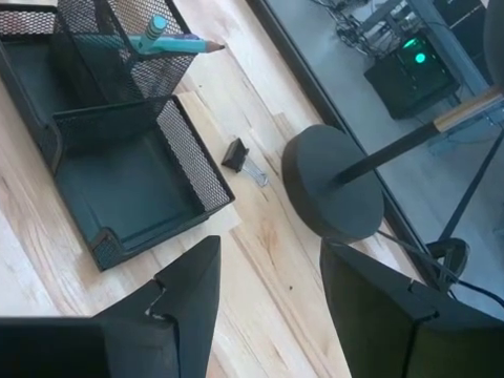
Relative to the jaws and in their own frame, the teal pen at column 177, row 45 is 2.1 in to the left, 2.6 in up and 6.0 in forward.
